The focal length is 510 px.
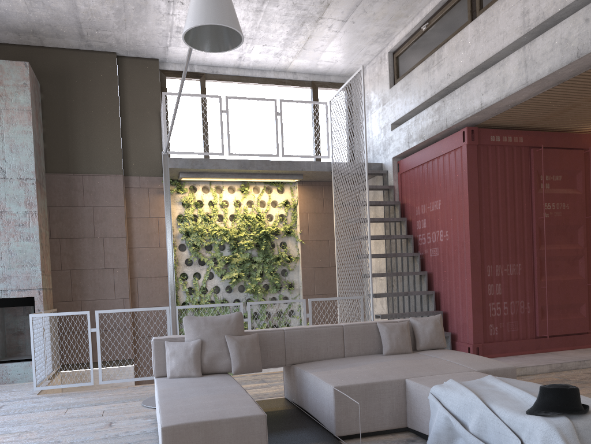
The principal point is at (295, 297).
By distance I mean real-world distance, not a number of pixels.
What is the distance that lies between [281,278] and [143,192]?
284 centimetres

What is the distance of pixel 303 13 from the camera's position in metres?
7.33

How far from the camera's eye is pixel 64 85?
804 cm

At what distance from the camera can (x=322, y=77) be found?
9.53 meters

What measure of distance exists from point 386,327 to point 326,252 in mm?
4419

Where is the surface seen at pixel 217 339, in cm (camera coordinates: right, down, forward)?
(-70, 37, 456)

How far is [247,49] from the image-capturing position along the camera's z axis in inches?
330

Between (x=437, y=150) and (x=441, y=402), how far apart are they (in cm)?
492

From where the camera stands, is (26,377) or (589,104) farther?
(26,377)

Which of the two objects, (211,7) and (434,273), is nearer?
(211,7)

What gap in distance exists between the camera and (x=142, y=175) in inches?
335

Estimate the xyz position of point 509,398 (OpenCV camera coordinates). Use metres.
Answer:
(1.31, 0.61, 3.09)

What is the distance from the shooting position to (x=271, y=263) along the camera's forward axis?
30.1 feet

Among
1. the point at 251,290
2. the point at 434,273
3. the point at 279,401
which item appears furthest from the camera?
the point at 251,290

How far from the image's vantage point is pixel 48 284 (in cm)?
776

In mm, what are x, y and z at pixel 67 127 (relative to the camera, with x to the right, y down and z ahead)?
(-3635, -2717, 8060)

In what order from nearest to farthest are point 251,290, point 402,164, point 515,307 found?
point 515,307 < point 402,164 < point 251,290

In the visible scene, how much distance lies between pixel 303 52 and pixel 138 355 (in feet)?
19.1

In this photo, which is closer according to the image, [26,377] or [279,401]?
[279,401]

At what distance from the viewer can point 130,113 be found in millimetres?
8445

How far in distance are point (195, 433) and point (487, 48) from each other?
222 inches

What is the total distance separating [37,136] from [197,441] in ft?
20.8

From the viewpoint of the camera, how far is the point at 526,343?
704 centimetres
